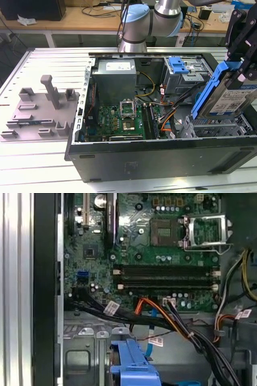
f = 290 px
Let me know the depth of the point at (249, 266). Give it in cm. Leave out the unit. Answer: 47.1
Let me check the distance from the point at (249, 266) to the point at (34, 293). Give it in cm. Leave out the unit. Answer: 35.2
For this image, determine the depth of the point at (73, 205). Give it in cm. Leave out the unit. Answer: 42.0
Give the depth of the point at (54, 318) relative to the camera. Give it in cm. Leave out the unit. Answer: 26.2
Taking 18 centimeters as the threshold, is the point at (29, 213) beyond it from the camera? True or false? Answer: True.
Is the point at (53, 296) less than 40 centimeters away from where the picture was taken? True or false? Answer: True.
For this image, determine the depth of the point at (169, 379). Give it in cm. Leave out the unit. Answer: 45.3
